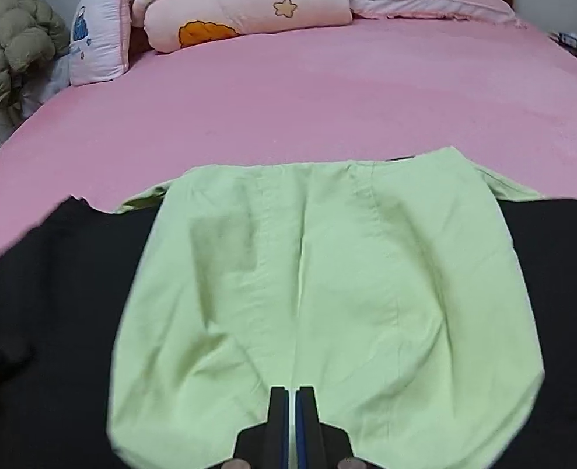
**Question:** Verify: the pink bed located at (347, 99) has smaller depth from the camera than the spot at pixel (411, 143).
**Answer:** Nope.

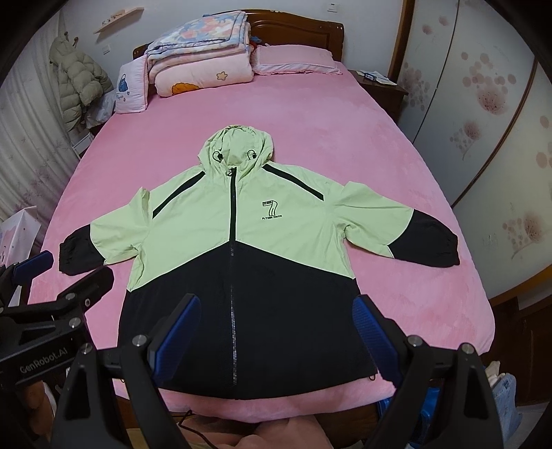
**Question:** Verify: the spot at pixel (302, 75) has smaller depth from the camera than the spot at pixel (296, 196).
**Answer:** Nope.

